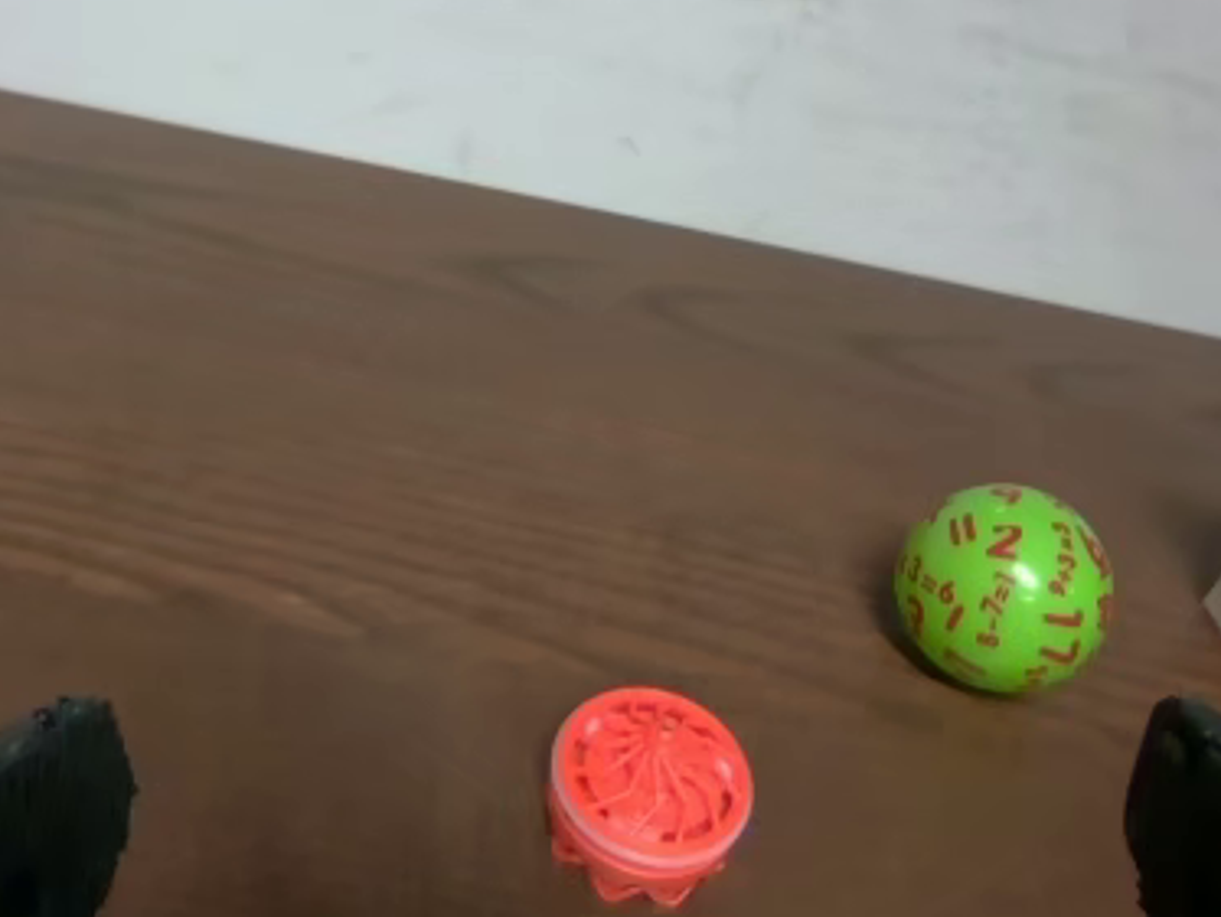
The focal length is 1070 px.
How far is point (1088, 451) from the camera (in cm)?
49.9
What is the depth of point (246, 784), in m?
0.266
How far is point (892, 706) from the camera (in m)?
0.335
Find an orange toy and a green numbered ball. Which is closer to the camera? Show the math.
Orange toy: pixel (651, 791), depth ≈ 26.1 cm
Green numbered ball: pixel (1007, 569), depth ≈ 31.6 cm
Comparison: 26.1 < 31.6
Closer to the camera: orange toy
